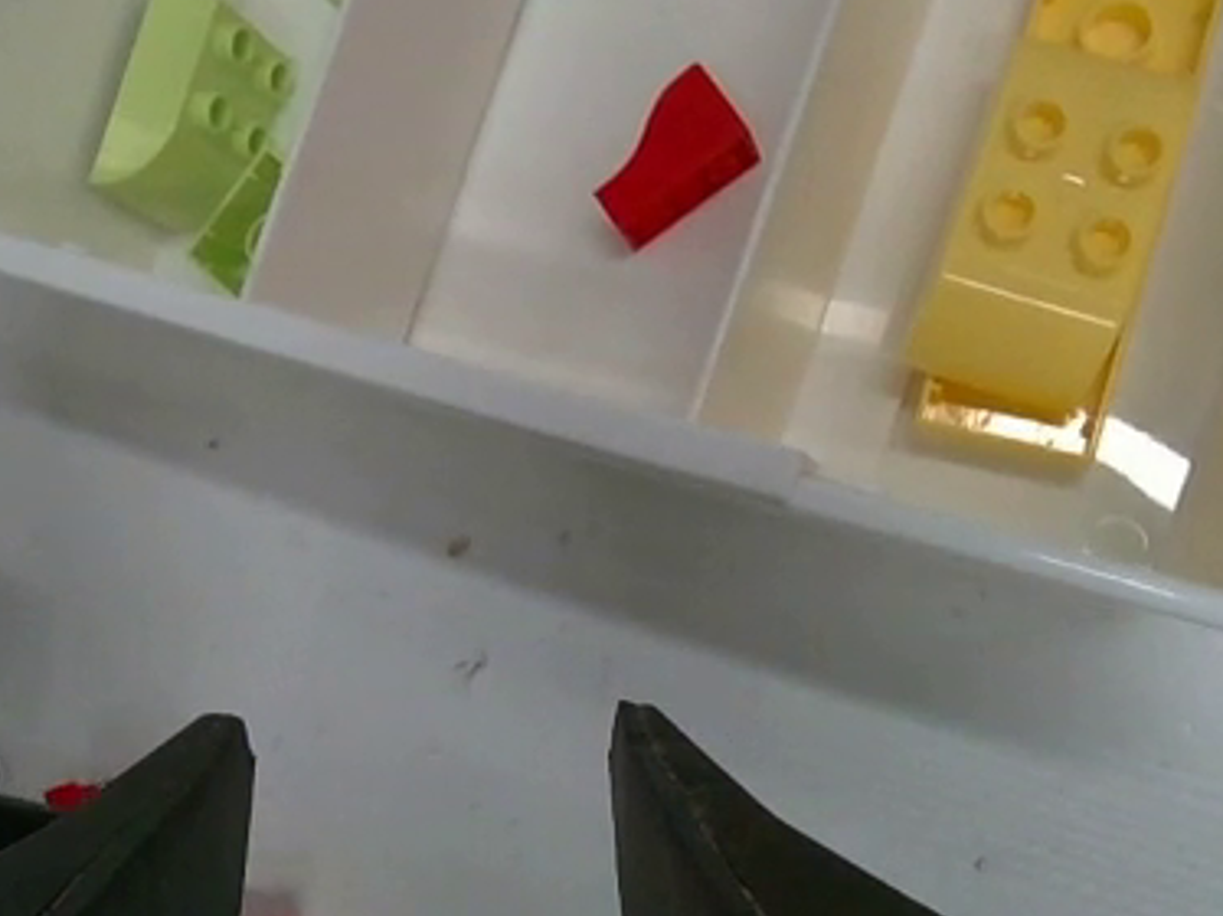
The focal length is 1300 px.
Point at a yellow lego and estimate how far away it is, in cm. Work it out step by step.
Pixel: (1061, 220)
Opposite edges: (976, 161), (1164, 219)
Size in pixels = sqrt((1164 - 976)**2 + (219 - 161)**2) = 197 px
Physical size ~ 3.2 cm
Distance = focal length * physical size / size in pixels = 1300 * 3.2 / 197 = 21.1 cm
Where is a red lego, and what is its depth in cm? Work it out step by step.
Pixel: (698, 145)
Opposite edges: (603, 203), (733, 109)
Size in pixels = sqrt((733 - 603)**2 + (203 - 109)**2) = 160 px
Physical size ~ 3.1 cm
Distance = focal length * physical size / size in pixels = 1300 * 3.1 / 160 = 25.2 cm
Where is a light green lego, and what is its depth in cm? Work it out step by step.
Pixel: (210, 86)
Opposite edges: (158, 225), (234, 8)
Size in pixels = sqrt((234 - 158)**2 + (225 - 8)**2) = 230 px
Physical size ~ 5.2 cm
Distance = focal length * physical size / size in pixels = 1300 * 5.2 / 230 = 29.4 cm
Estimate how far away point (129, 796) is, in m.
0.12
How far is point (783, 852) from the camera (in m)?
0.10
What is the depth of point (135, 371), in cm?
32.5
